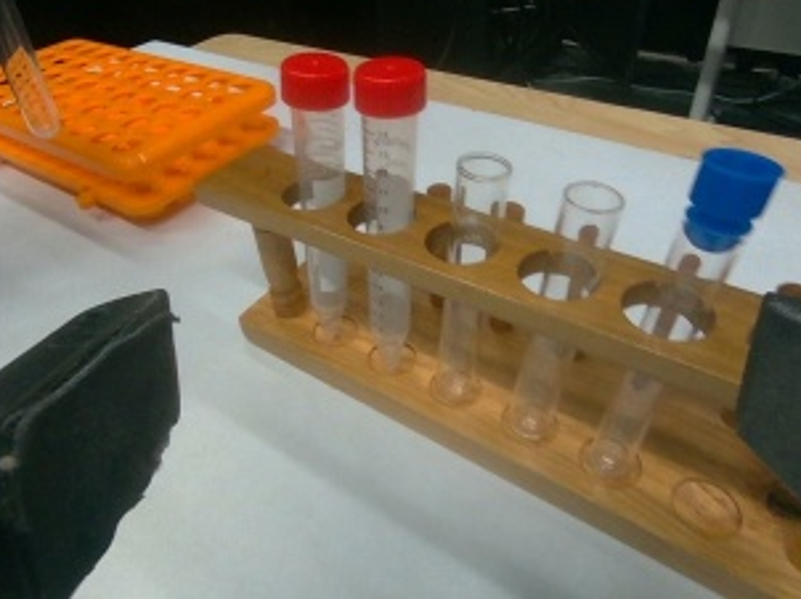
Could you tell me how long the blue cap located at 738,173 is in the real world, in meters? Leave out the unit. 0.022
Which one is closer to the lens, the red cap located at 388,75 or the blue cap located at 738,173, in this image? blue cap
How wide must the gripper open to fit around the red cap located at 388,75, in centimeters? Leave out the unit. 1.9
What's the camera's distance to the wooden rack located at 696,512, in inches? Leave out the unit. 7.0
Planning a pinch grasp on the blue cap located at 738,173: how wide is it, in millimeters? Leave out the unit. 14
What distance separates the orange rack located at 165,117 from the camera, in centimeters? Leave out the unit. 35.5
